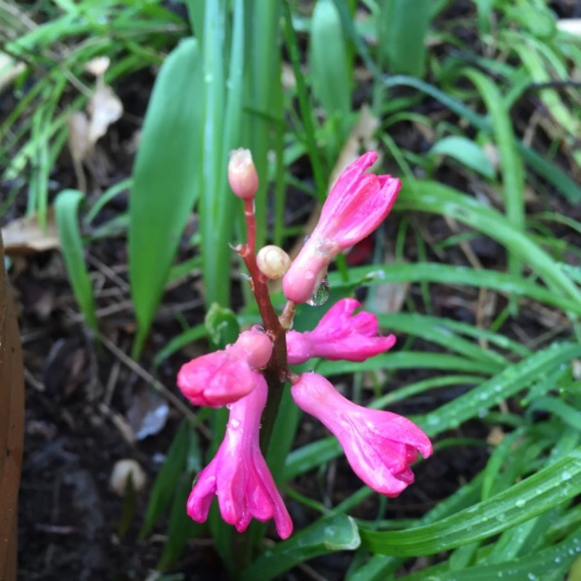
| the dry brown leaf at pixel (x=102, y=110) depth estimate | 0.40 m. |
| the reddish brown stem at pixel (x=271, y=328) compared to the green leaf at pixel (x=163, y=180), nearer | The reddish brown stem. |
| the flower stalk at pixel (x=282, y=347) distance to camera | 0.19 m. |
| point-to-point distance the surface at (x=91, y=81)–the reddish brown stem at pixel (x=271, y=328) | 0.26 m. |
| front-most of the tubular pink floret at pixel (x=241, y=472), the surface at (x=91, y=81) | The tubular pink floret at pixel (x=241, y=472). |
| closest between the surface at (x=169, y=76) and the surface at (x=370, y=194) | The surface at (x=370, y=194). |
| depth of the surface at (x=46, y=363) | 0.34 m. |
